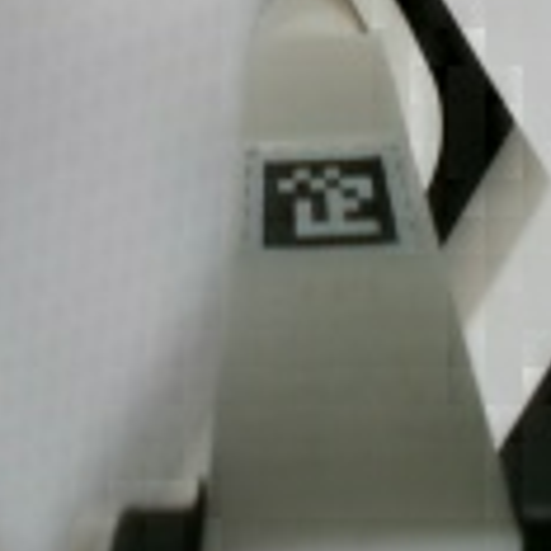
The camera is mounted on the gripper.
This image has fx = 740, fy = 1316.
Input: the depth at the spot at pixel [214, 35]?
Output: 201 millimetres.
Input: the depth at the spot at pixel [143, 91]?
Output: 204 millimetres.
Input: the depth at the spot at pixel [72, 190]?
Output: 211 millimetres.
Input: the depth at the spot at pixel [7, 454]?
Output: 230 millimetres.
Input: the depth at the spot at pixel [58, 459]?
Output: 230 millimetres.
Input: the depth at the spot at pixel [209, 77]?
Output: 203 millimetres.
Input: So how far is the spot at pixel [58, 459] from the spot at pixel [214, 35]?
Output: 88 millimetres.
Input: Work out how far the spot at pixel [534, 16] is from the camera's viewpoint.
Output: 170 millimetres.
